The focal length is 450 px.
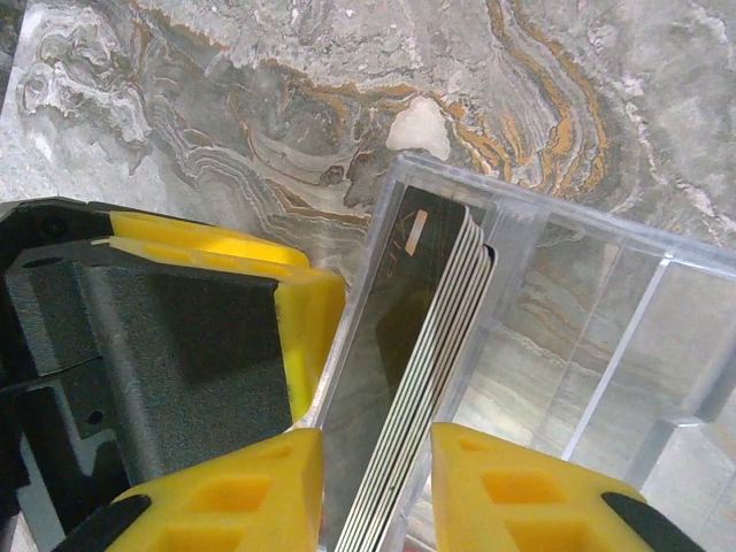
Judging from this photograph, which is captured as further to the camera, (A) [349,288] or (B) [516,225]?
(A) [349,288]

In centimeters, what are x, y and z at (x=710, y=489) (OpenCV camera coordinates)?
(8.6, 5.4, 11.2)

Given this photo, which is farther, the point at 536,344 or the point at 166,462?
the point at 536,344

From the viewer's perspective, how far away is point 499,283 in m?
0.13

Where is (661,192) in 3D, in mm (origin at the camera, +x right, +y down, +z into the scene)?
(74, -21, 113)

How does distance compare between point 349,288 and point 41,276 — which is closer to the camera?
point 41,276

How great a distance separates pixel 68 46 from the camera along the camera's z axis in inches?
8.33

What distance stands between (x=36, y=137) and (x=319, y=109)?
0.17 m

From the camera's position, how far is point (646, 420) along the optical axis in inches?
4.61

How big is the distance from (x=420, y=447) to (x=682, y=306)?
7.5 centimetres

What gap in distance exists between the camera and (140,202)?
7.73 inches

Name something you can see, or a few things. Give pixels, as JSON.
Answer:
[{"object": "credit cards", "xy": [420, 334]}]

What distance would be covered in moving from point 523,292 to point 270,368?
0.242 ft

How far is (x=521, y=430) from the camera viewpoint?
0.13 m

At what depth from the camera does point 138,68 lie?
192 mm

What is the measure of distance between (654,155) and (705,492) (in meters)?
0.09

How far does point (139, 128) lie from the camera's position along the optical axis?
19.4 cm

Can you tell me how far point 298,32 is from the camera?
6.16 inches
